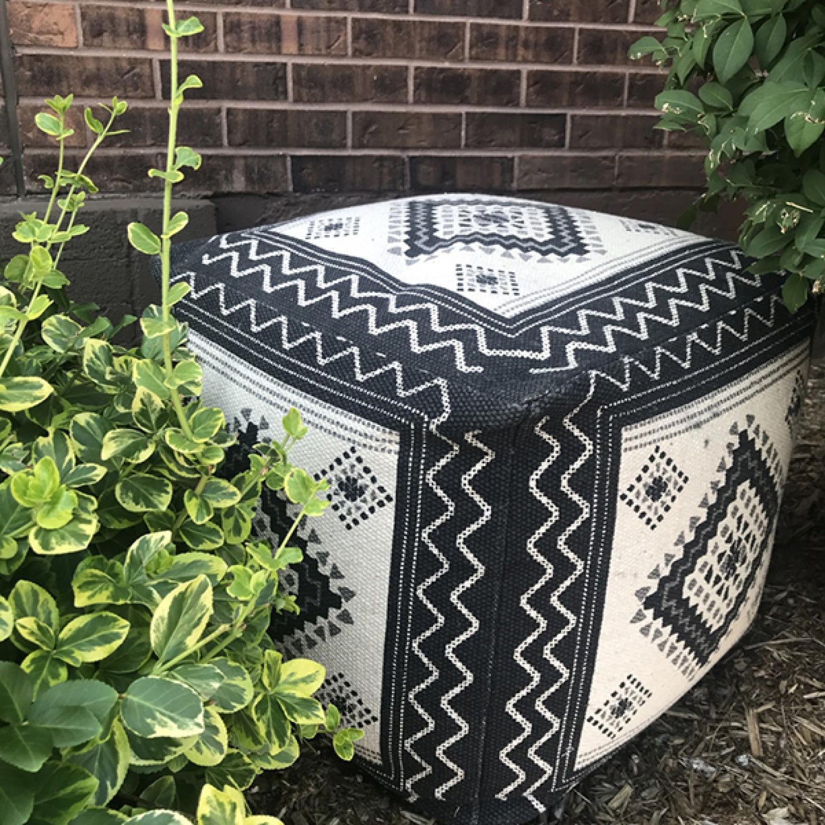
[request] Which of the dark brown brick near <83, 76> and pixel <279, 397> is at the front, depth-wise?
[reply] pixel <279, 397>
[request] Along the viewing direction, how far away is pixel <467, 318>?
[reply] That's 4.4 feet.
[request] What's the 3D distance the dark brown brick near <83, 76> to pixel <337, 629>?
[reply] ~3.3 feet
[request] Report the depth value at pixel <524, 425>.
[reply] 4.2 feet, roughly.
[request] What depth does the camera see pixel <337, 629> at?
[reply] 4.7 feet from the camera.
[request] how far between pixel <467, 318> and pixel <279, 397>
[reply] Around 0.7 feet, point to point.
